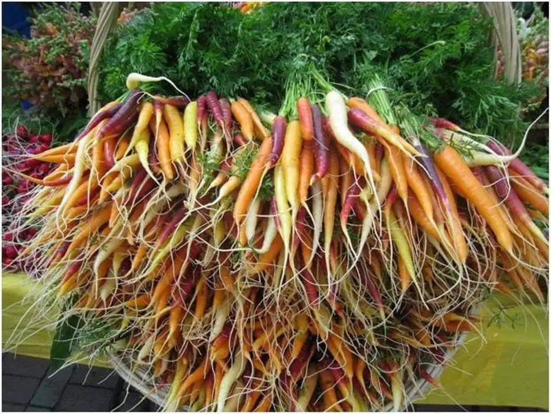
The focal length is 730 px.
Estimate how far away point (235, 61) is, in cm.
109.9
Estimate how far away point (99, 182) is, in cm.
100.1
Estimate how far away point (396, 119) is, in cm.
102.2
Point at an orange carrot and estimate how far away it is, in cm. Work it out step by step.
Location: (473, 192)
Edges: (441, 149), (511, 251)
Size in pixels = √((511 − 441)² + (251 − 149)²) = 124 px
True size ≈ 16.3 cm
Depth = focal length × true size / size in pixels = 730 × 16.3 / 124 = 96.0 cm
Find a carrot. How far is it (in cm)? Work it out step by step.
Location: (330, 203)
Edges: (328, 270), (334, 152)
Size in pixels = √((334 − 328)² + (270 − 152)²) = 118 px
True size ≈ 15.7 cm
Depth = focal length × true size / size in pixels = 730 × 15.7 / 118 = 97.1 cm
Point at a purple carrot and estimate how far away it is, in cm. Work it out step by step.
Location: (320, 145)
Edges: (316, 104), (321, 178)
Size in pixels = √((321 − 316)² + (178 − 104)²) = 74 px
True size ≈ 9.8 cm
Depth = focal length × true size / size in pixels = 730 × 9.8 / 74 = 96.7 cm
